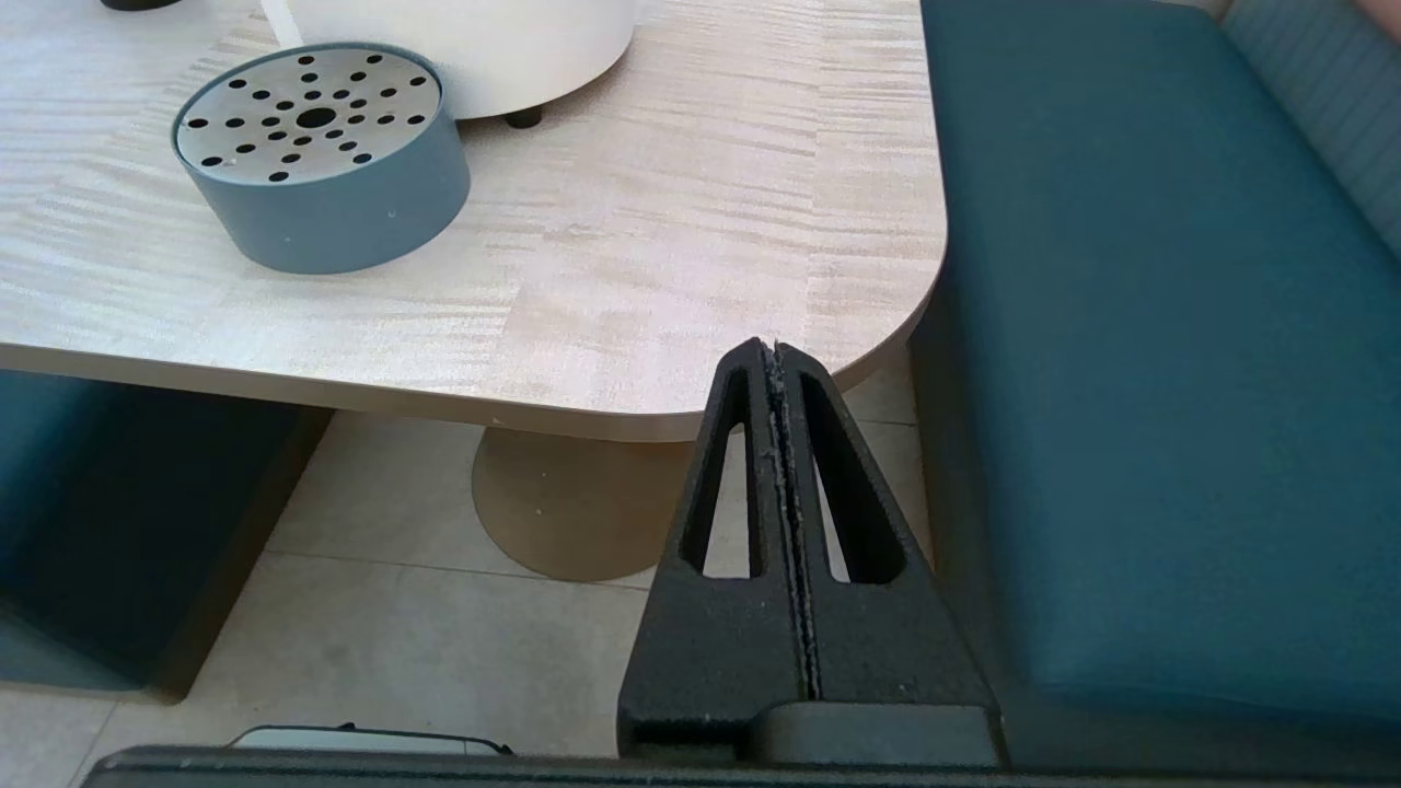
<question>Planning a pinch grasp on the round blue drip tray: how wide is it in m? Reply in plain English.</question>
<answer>roughly 0.112 m</answer>
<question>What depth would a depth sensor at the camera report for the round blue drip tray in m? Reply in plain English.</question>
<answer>Roughly 0.307 m from the viewpoint.</answer>
